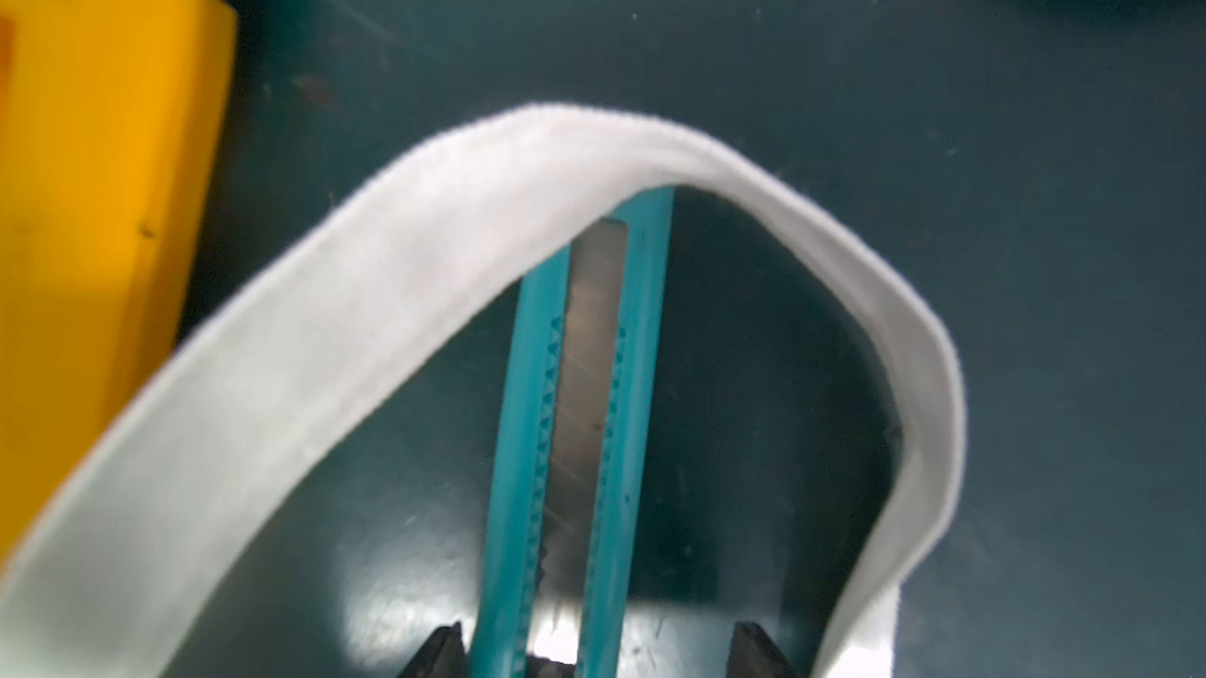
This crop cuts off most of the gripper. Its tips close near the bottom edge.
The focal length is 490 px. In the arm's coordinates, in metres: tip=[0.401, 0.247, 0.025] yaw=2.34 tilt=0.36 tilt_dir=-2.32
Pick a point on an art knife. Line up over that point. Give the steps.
Art knife: at (582, 418)
Going straight down, the gripper lands at: (582, 659)
Gap right in the picture ~ -0.001 m
Gap up in the picture ~ 0.044 m
Picture right, in the arm's axes = (cos(yaw), sin(yaw)) = (cos(2.34), sin(2.34)) = (-0.696, 0.718)
Picture up, in the arm's axes = (-sin(yaw), cos(yaw)) = (-0.718, -0.696)
Move = gap right * picture right + gap up * picture up = -0.001 * (-0.696, 0.718) + 0.044 * (-0.718, -0.696) = (-0.031, -0.031) m
New position = tip + move = (0.401, 0.247) + (-0.031, -0.031) = (0.370, 0.216) m
Length of the move = sqrt((-0.031)**2 + (-0.031)**2) = 0.044 m
Lined up already (within 0.02 m)? 0.044 >= 0.02, so no
